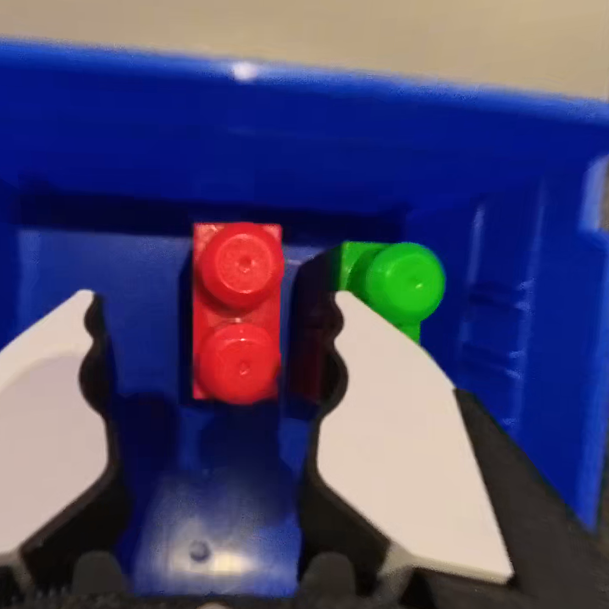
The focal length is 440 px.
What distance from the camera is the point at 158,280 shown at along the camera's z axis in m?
0.202

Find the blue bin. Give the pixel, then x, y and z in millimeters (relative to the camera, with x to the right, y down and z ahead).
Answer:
[204,131], at (-33, -53, 135)

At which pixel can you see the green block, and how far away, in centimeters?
[402, 279], 15.2 centimeters

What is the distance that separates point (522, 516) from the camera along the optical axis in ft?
0.237

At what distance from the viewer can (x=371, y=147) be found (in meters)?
0.151

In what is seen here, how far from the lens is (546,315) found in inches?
6.28

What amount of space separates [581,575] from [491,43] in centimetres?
24.6

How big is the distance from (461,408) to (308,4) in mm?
206

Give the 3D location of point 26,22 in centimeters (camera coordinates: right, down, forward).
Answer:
(-12.6, -12.6, 18.3)

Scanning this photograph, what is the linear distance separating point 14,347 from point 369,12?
0.726ft

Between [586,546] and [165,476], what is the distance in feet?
0.598

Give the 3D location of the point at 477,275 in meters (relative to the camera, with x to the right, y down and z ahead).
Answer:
(0.062, -0.010, 0.187)

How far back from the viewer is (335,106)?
0.409 feet

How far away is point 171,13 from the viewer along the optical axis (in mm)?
201

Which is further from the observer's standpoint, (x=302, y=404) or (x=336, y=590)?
(x=302, y=404)

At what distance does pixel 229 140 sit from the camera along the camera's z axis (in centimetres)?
14.1

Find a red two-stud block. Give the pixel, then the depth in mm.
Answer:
(236, 313), 147 mm

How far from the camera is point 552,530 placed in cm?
7.1
